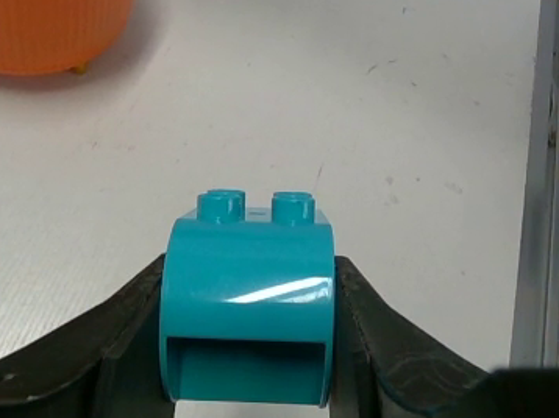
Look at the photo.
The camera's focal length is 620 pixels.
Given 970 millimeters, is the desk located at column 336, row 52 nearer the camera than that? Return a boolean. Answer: true
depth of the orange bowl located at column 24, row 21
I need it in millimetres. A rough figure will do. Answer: The depth of the orange bowl located at column 24, row 21 is 338 millimeters.
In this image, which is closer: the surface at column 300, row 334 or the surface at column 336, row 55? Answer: Checking the surface at column 300, row 334 against the surface at column 336, row 55, the one with less depth is the surface at column 300, row 334.
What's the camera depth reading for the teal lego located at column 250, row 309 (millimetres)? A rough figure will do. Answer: In camera coordinates, the teal lego located at column 250, row 309 has a depth of 113 millimeters.
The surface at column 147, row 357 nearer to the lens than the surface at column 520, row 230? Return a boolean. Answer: true
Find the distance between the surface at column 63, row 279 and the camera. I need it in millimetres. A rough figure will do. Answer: Relative to the camera, the surface at column 63, row 279 sits at a depth of 341 millimeters.
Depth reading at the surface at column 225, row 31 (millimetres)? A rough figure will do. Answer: The z-distance from the camera to the surface at column 225, row 31 is 464 millimeters.
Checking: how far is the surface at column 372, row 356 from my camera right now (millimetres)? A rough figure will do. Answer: The distance from the camera to the surface at column 372, row 356 is 85 millimeters.
